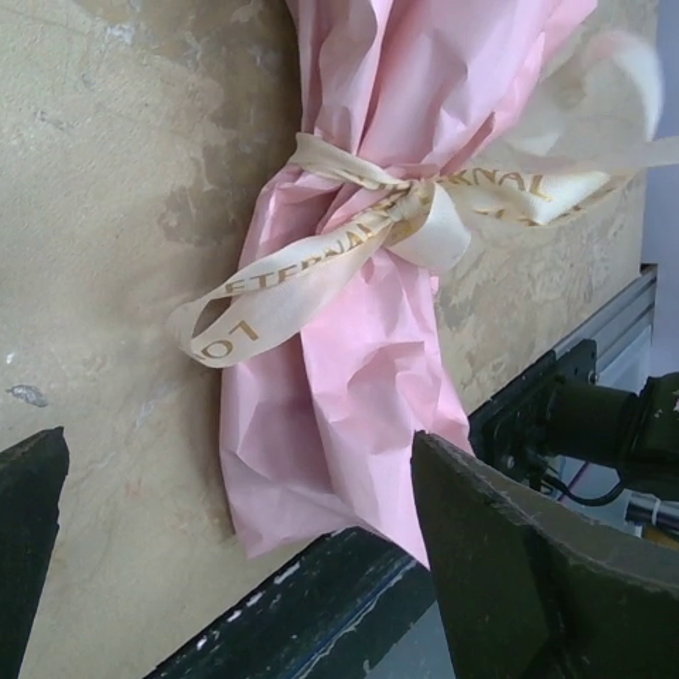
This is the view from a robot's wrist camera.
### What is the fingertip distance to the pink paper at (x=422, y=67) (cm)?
16.0

